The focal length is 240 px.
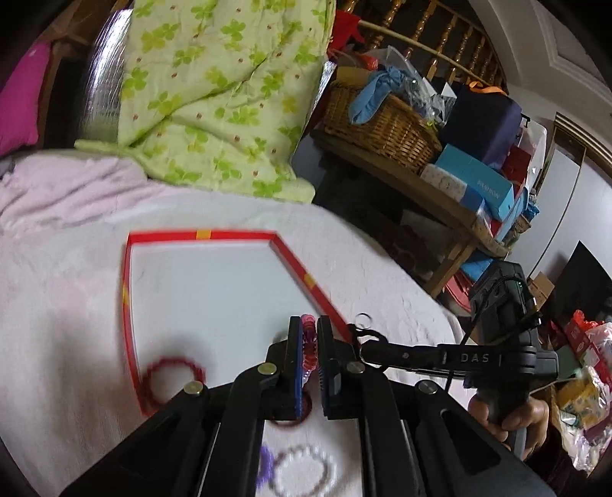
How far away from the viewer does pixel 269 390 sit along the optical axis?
7.5 cm

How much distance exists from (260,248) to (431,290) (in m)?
0.599

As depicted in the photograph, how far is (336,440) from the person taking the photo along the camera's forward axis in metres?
0.194

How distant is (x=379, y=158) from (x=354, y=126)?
0.454 feet

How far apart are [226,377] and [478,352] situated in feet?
0.740

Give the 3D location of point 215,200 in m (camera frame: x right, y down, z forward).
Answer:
(-0.225, -0.156, 0.542)

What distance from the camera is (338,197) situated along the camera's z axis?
47.22 inches

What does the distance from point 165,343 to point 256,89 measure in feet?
2.890

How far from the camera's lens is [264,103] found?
0.750m

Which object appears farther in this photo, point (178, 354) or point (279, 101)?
point (279, 101)

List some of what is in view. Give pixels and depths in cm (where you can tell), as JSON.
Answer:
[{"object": "purple bracelet", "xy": [265, 464]}, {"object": "dark red bangle", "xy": [306, 409]}, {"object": "red bead bracelet", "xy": [174, 378]}, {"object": "wicker basket", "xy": [382, 122], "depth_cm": 63.3}, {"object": "pink beaded bracelet", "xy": [308, 344]}, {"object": "green quilt", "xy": [214, 95], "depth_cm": 64.1}]

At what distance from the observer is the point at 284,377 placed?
0.082m

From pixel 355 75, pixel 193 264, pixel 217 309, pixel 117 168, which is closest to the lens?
pixel 217 309

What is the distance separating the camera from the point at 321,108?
88.9cm

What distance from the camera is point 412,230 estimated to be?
904mm

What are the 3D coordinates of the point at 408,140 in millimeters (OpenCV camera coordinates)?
(351, -419, 670)

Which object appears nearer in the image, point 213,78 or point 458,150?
point 213,78

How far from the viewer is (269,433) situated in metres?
0.181
